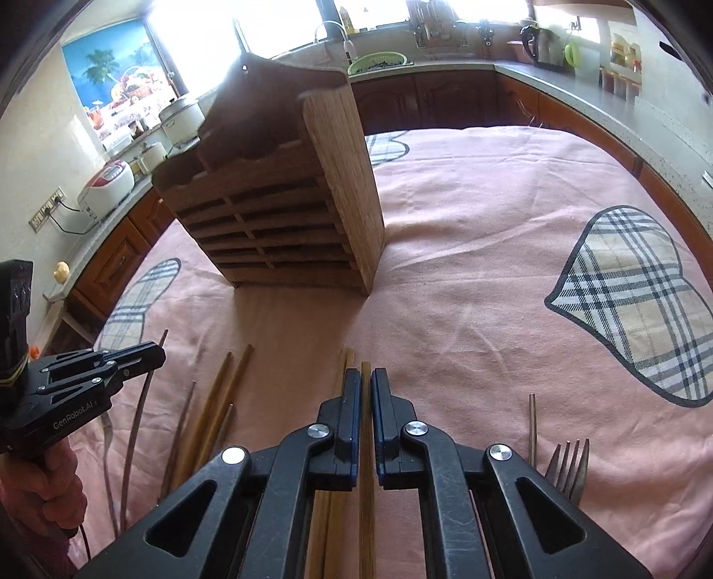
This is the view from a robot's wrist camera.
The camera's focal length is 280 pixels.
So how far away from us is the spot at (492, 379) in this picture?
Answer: 128 millimetres
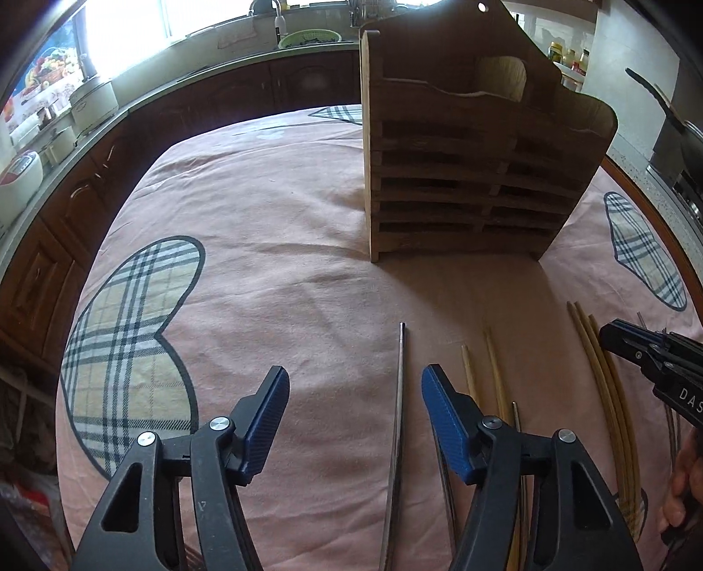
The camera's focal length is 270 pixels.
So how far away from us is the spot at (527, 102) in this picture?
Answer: 89 millimetres
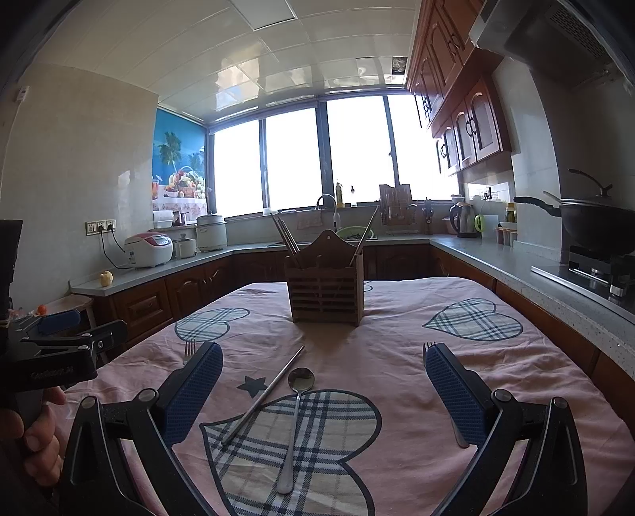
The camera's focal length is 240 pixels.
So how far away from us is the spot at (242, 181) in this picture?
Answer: 2217 millimetres
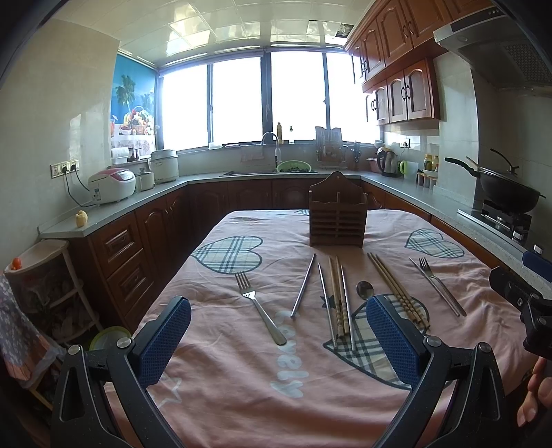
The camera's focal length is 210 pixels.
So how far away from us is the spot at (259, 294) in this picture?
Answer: 353 millimetres
